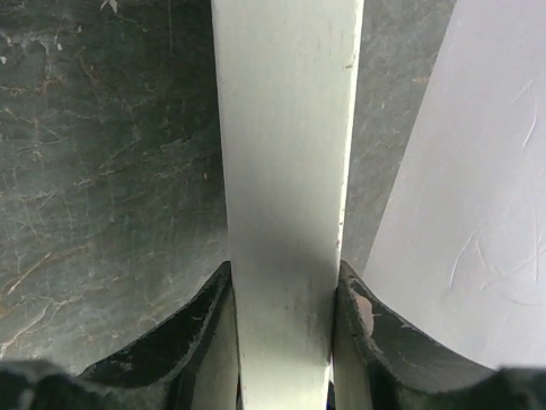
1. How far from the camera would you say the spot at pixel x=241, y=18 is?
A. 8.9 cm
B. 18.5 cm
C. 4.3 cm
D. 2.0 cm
A. 8.9 cm
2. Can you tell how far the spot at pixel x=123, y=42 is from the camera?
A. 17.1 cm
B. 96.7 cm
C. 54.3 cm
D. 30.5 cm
D. 30.5 cm
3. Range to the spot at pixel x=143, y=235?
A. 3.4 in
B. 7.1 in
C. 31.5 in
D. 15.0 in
D. 15.0 in
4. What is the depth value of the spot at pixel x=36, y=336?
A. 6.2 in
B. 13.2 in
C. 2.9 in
B. 13.2 in
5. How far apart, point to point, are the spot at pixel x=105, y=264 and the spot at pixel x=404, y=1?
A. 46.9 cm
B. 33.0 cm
A. 46.9 cm
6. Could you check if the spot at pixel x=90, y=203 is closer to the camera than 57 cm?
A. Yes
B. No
A. Yes
